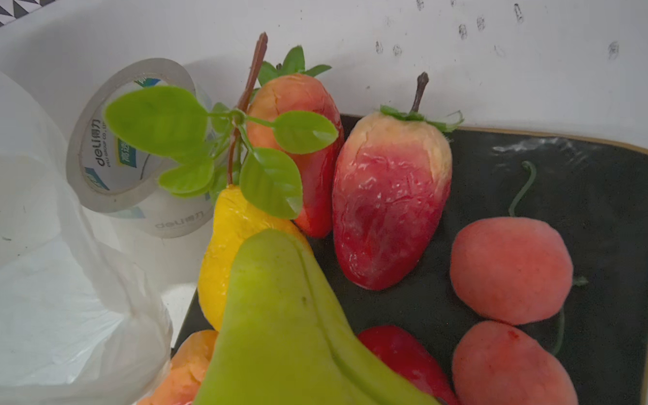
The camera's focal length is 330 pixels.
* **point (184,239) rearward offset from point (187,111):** 10 centimetres.
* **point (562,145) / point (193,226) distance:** 21 centimetres.
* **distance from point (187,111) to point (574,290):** 17 centimetres.
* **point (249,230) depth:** 13 centimetres.
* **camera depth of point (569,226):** 15 centimetres.
